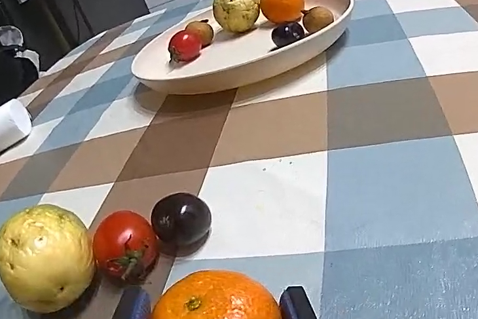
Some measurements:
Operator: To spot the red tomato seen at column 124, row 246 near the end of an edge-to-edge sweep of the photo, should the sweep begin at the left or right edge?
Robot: right
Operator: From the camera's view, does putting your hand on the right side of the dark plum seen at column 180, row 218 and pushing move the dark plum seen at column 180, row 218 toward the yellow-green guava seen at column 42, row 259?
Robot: yes
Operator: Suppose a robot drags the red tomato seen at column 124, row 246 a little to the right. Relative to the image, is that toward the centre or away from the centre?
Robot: toward the centre
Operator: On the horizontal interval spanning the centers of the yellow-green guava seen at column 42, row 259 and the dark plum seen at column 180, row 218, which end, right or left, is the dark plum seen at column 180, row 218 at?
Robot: right
